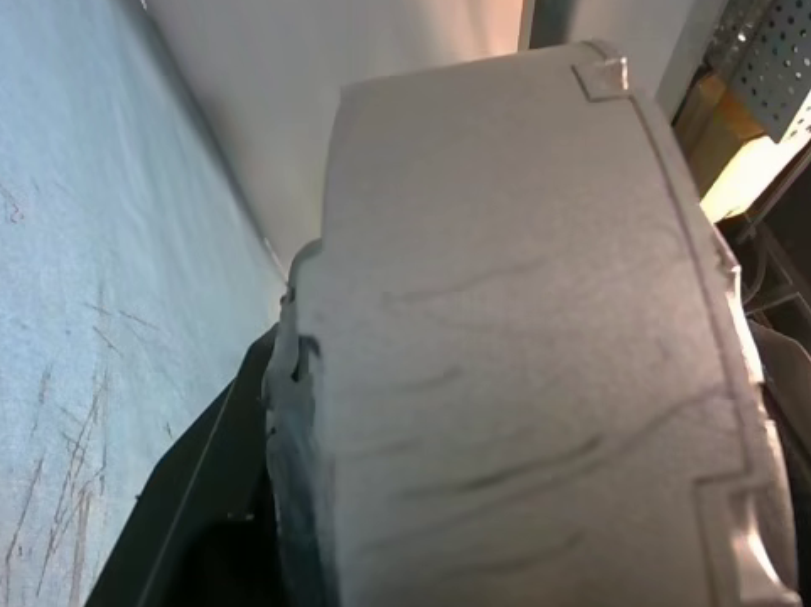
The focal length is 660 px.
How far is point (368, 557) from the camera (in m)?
0.058
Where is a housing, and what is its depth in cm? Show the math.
Pixel: (528, 385)
Opposite edges: (266, 420), (755, 345)
Apparent span = √((755 − 266)² + (420 − 345)²) = 495 px
Real span ≈ 4.9 cm
Depth = focal length × real span ÷ apparent span = 660 × 4.9 ÷ 495 = 6.5 cm
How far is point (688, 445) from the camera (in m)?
0.059
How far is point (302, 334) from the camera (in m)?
0.063
